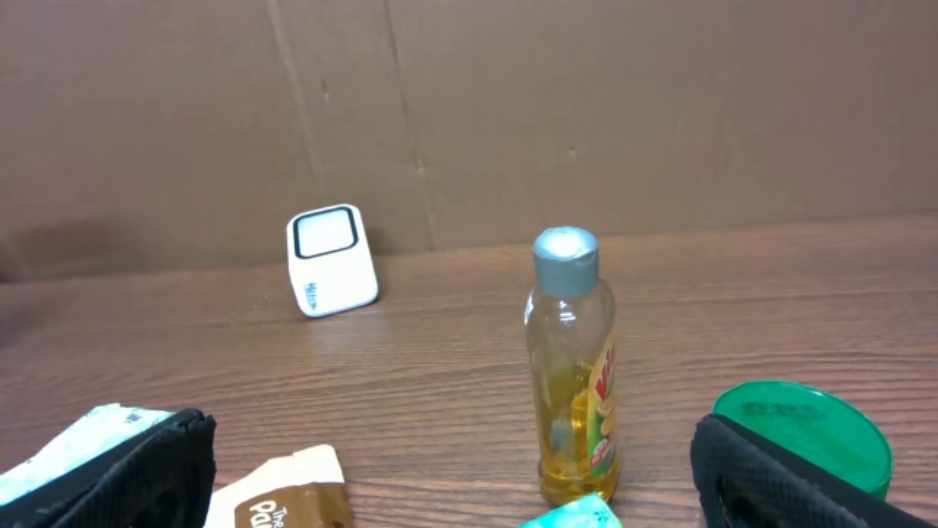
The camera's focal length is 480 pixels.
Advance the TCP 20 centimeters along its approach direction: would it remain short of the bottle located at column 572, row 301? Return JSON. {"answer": false}
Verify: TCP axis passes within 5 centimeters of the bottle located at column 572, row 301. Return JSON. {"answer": false}
